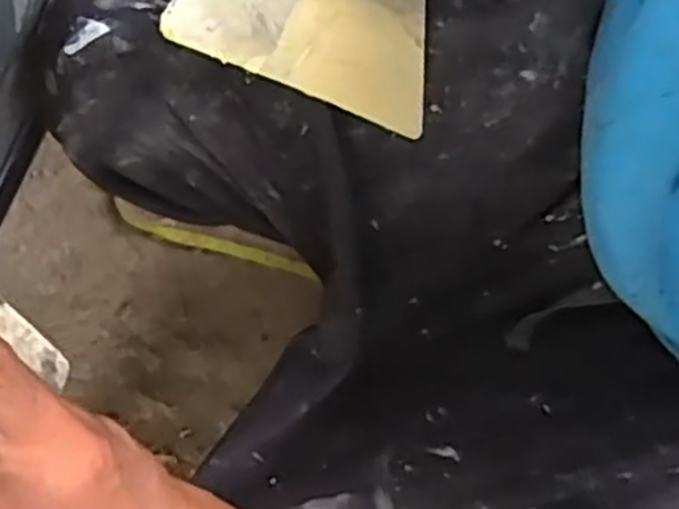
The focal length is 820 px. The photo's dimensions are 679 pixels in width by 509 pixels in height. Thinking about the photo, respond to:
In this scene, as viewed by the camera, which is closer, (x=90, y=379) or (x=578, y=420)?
(x=578, y=420)

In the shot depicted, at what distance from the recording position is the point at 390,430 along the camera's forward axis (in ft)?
1.611

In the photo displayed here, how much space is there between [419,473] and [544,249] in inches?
6.54

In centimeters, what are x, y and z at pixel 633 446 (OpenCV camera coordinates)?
(16.3, 10.6, 48.4)

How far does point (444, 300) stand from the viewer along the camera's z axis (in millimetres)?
546

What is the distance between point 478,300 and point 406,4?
20.2 centimetres

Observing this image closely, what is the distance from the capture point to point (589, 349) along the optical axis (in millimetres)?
508

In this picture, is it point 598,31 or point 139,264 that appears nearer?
point 598,31

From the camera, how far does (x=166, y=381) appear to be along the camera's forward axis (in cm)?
72.8

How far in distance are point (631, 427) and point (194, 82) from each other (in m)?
0.310

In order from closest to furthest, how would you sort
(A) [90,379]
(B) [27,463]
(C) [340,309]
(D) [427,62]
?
(B) [27,463] < (D) [427,62] < (C) [340,309] < (A) [90,379]

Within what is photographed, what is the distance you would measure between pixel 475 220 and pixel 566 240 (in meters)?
0.060

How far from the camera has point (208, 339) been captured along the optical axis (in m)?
0.734

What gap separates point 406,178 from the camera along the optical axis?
483 millimetres

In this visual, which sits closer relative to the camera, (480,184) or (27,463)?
(27,463)

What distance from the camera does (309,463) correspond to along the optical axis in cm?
49.0

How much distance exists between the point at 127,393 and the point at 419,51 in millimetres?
435

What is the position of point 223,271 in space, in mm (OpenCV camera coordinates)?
(-106, 15, 738)

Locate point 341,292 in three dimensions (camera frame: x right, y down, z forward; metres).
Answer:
(0.000, 0.021, 0.479)

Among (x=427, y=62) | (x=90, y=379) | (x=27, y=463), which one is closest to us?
(x=27, y=463)

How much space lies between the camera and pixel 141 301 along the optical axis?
2.437ft

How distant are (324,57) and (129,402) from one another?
43.5cm

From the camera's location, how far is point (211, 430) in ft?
2.363
